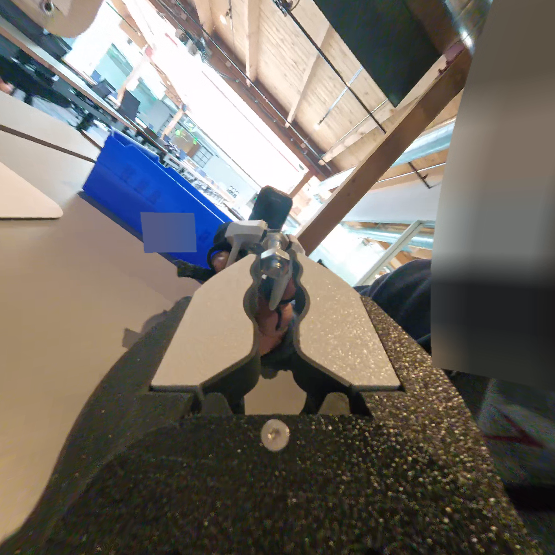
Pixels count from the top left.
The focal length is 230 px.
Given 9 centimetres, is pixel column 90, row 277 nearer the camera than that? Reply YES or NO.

NO.

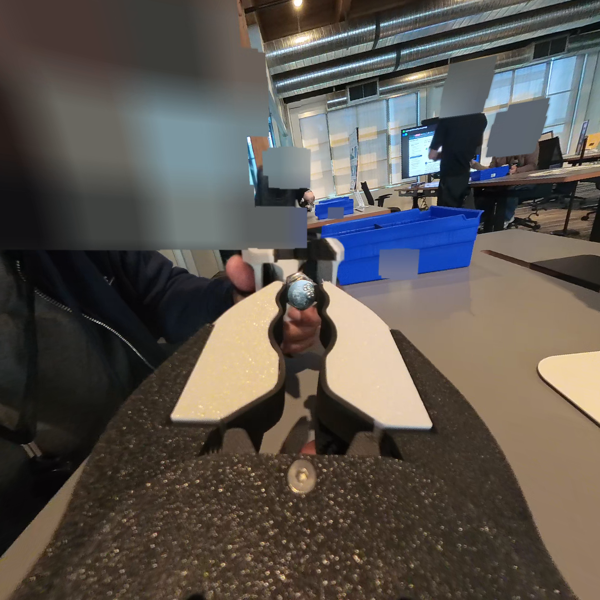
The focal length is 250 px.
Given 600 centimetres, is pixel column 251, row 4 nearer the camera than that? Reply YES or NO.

YES.

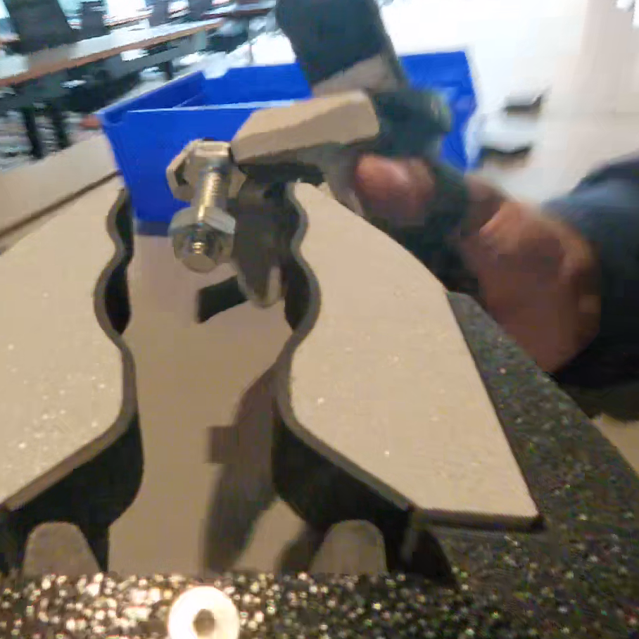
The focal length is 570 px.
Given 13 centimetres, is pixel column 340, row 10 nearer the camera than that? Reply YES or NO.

NO.

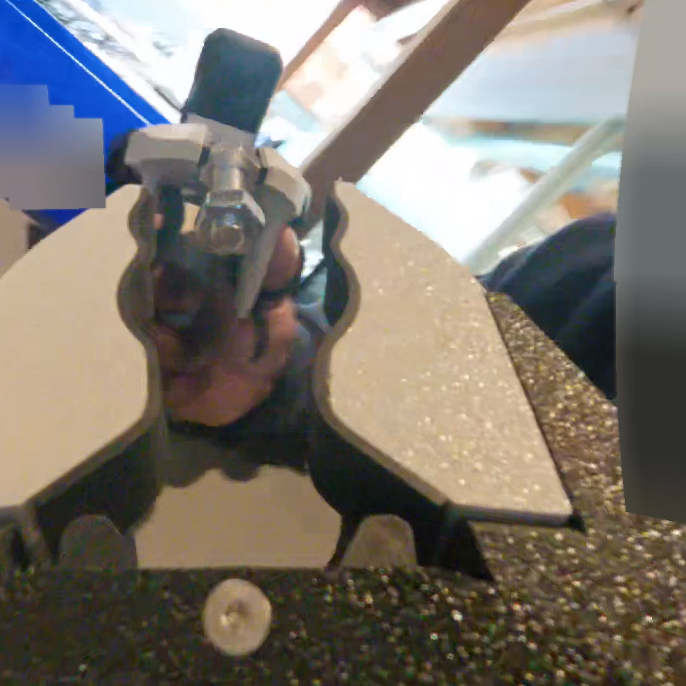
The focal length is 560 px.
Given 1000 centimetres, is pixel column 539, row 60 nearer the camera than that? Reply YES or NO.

YES.

